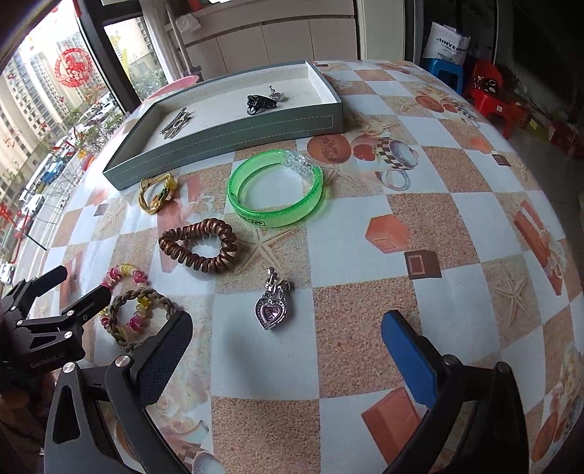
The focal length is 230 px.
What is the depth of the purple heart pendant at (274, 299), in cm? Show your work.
Real size ≈ 1.6 cm
Edge pixels: (261, 295), (287, 304)
Size in pixels = sqrt((287 - 261)^2 + (304 - 295)^2) = 28 px
Distance from the camera = focal length * real size / size in pixels = 230 * 1.6 / 28 = 13.1 cm
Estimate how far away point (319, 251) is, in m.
0.144
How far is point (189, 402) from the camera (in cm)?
10.6
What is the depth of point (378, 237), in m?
0.141
